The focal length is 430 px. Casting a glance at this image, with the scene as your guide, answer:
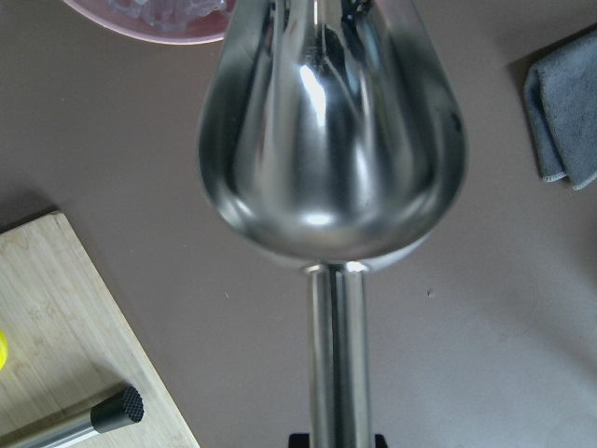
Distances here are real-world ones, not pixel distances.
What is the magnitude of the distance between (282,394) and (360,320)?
1.167ft

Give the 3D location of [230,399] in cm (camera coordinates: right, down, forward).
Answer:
(-6.8, 17.4, 42.4)

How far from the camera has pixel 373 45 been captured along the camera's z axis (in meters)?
0.118

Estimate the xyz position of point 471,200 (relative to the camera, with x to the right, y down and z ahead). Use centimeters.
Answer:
(15.9, -2.1, 39.9)

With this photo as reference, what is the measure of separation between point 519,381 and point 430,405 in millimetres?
98

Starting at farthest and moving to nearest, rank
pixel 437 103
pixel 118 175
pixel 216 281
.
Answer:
1. pixel 216 281
2. pixel 118 175
3. pixel 437 103

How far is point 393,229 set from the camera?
12.2cm

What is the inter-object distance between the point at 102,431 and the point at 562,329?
0.452 m

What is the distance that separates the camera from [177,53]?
34.5 centimetres

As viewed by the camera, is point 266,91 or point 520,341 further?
point 520,341

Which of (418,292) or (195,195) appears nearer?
(195,195)

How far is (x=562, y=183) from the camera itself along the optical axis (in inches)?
15.93

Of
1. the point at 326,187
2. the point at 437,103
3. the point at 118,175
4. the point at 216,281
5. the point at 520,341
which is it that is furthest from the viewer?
the point at 520,341

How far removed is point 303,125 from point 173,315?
32.4 cm

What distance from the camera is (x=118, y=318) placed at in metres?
0.382

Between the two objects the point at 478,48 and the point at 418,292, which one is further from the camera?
the point at 418,292

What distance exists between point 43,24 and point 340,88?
1.053 ft

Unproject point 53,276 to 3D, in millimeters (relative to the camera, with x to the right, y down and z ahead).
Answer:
(-206, 45, 361)

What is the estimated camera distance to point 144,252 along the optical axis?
1.250ft

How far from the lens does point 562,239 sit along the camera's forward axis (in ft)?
1.372

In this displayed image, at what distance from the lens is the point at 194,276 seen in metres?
0.391

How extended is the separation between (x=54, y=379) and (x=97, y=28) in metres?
0.301

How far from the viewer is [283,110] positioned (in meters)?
0.119
